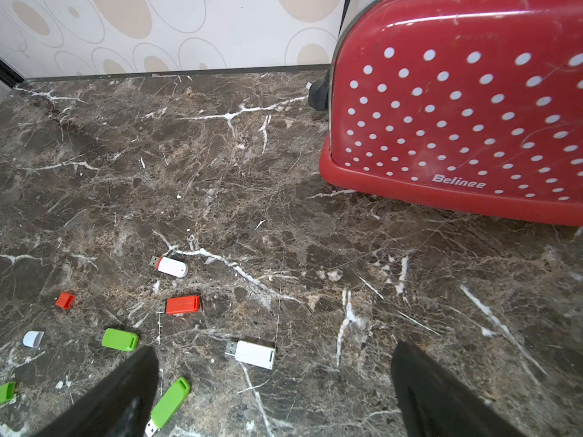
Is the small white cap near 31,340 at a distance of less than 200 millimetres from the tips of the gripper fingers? no
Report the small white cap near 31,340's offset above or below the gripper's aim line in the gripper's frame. down 183 millimetres
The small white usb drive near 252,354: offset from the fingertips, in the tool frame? left 27 millimetres / down 144 millimetres / forward 105 millimetres
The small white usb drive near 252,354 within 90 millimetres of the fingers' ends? no
